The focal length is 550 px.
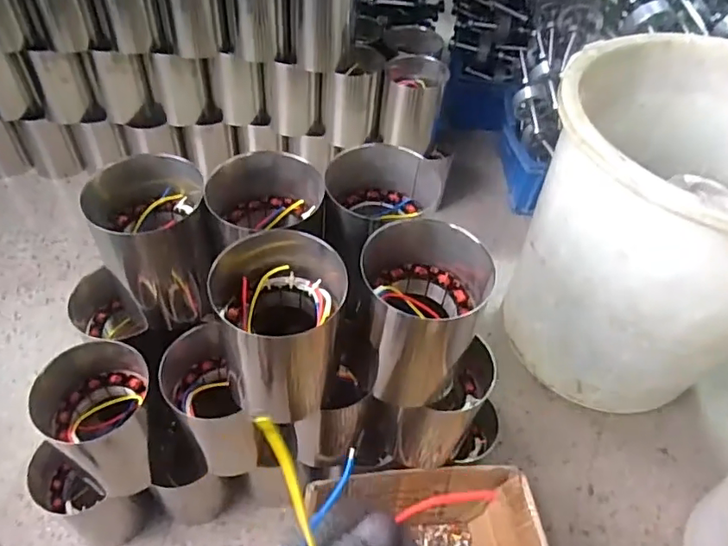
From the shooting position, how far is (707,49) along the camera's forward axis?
81.8 centimetres

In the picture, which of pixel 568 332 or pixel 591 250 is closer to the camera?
pixel 591 250

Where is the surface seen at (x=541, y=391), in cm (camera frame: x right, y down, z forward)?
(30.7, 20.6, 97.9)

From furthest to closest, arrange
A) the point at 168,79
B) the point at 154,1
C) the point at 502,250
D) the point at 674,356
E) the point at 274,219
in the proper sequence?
1. the point at 502,250
2. the point at 168,79
3. the point at 154,1
4. the point at 674,356
5. the point at 274,219

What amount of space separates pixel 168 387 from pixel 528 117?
0.867m

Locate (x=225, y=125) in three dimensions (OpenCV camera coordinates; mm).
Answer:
(-300, -318, 1174)

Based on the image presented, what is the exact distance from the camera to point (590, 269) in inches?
30.03

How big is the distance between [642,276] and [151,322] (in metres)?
0.610

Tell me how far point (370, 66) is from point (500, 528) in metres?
0.839

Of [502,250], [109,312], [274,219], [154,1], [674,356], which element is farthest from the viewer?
[502,250]

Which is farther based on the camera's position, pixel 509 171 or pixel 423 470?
pixel 509 171

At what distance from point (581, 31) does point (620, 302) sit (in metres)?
0.546

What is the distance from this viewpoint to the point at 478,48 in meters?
1.369

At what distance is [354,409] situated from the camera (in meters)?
0.655

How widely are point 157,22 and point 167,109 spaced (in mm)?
184

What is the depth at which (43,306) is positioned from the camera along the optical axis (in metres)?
1.007

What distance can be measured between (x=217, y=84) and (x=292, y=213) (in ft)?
2.008

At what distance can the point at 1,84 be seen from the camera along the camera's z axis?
1076 mm

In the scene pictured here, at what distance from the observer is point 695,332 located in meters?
0.737

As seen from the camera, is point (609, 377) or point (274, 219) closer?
point (274, 219)

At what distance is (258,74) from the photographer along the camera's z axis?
1082 millimetres

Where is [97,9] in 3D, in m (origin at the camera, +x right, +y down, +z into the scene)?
(-0.484, -0.477, 0.970)

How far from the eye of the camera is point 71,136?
45.96 inches
